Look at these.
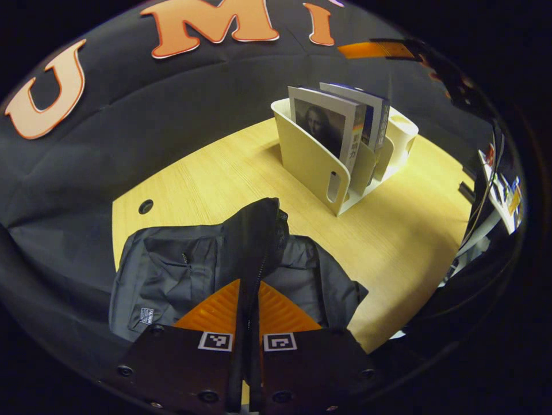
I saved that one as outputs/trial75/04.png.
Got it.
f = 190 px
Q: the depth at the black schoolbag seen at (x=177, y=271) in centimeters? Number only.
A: 26.0
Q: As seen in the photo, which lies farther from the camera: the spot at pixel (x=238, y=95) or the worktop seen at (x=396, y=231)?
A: spot at pixel (x=238, y=95)
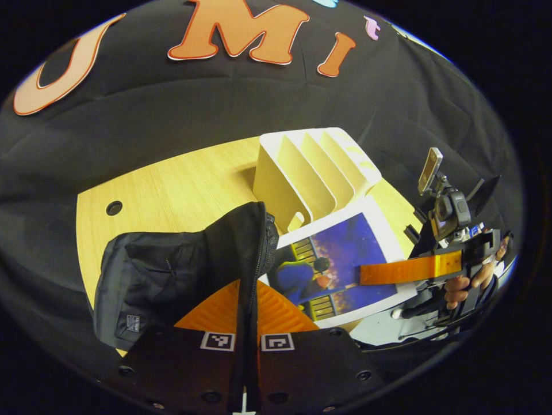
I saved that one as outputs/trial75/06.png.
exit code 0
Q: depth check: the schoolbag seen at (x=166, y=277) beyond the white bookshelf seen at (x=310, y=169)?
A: No
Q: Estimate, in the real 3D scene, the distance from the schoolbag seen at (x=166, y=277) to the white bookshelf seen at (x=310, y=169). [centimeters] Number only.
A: 39.3
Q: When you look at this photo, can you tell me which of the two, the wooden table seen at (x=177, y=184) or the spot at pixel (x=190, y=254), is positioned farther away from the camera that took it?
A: wooden table seen at (x=177, y=184)
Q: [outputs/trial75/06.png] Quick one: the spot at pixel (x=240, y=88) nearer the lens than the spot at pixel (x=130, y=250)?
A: No
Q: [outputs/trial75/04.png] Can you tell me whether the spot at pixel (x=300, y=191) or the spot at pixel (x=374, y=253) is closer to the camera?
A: spot at pixel (x=374, y=253)
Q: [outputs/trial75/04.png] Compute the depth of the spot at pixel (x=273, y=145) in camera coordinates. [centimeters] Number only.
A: 54.3
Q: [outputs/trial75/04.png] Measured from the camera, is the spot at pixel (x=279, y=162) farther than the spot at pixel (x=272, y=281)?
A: Yes
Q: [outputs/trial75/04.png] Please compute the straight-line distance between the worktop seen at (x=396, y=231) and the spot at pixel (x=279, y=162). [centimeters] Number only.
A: 35.8
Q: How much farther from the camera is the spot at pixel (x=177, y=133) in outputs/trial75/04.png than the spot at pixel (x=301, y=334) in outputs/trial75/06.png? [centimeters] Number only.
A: 38.7
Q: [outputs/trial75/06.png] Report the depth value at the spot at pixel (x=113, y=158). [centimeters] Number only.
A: 35.8
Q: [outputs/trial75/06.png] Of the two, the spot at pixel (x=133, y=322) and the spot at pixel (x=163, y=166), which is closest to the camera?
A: spot at pixel (x=133, y=322)
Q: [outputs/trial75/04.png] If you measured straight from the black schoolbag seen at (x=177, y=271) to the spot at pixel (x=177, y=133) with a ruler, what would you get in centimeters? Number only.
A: 44.1
